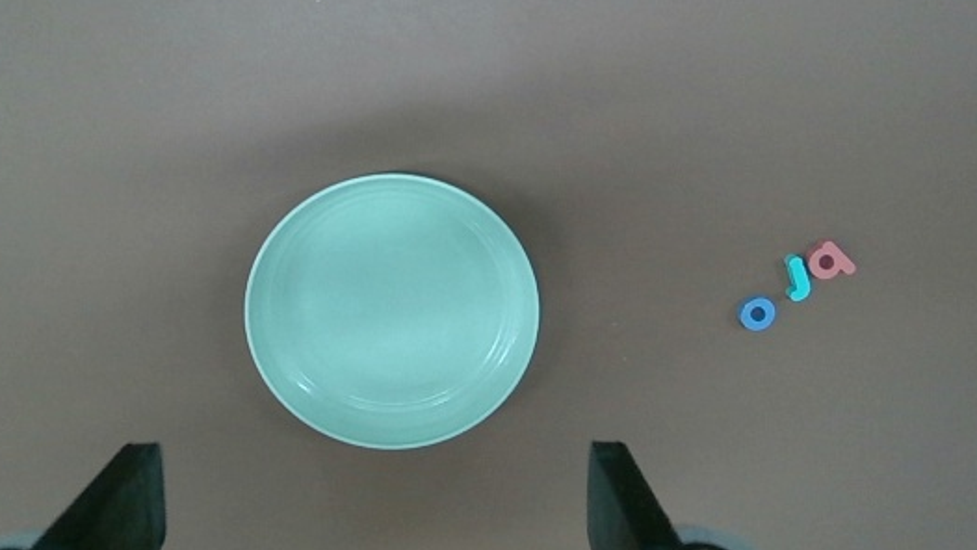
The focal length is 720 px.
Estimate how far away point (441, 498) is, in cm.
54.7
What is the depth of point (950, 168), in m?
0.498
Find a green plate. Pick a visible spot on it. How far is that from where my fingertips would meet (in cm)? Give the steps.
Where the fingertips would meet: pixel (378, 458), depth ~ 16.4 cm
Green plate: pixel (390, 300), depth ~ 50.7 cm
Ahead = object depth - fingertip depth = 50.7 - 16.4 = 34.3 cm
Right of the fingertips ~ -1.3 cm
Down from the fingertips ~ 1.8 cm
Straight-line distance = sqrt(ahead**2 + right**2 + down**2) = sqrt(34.3**2 + (-1.3)**2 + 1.8**2) = 34.4 cm
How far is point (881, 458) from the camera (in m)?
0.545
